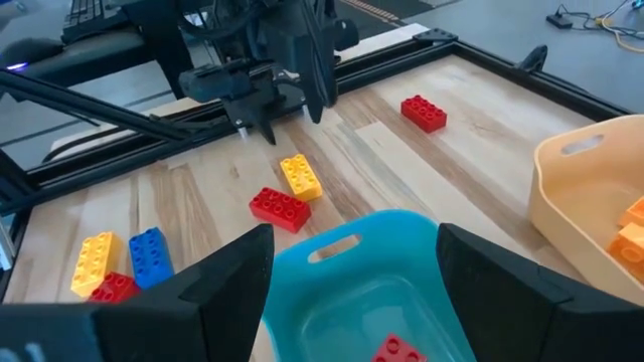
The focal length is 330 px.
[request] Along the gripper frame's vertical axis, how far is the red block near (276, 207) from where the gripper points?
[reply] Down 97 millimeters.
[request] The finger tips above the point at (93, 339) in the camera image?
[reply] Yes.
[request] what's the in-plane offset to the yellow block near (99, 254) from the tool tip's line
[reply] Left 253 millimeters, down 138 millimeters.
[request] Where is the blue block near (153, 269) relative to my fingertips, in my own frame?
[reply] Left 182 millimeters, down 139 millimeters, forward 174 millimeters.
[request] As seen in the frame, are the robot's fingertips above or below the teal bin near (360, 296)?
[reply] Above.
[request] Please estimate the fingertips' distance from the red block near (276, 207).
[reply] 260 millimeters.
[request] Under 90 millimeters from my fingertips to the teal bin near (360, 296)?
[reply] No.
